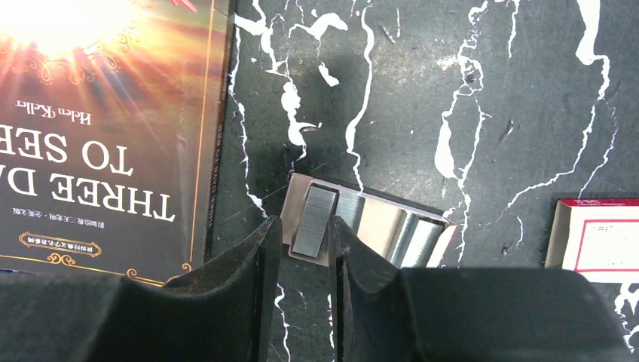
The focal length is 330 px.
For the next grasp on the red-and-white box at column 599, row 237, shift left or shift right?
Looks like right.
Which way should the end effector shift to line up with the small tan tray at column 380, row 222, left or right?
I'm going with right.
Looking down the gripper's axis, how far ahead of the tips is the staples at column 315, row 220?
0.5 cm in the pointing direction.
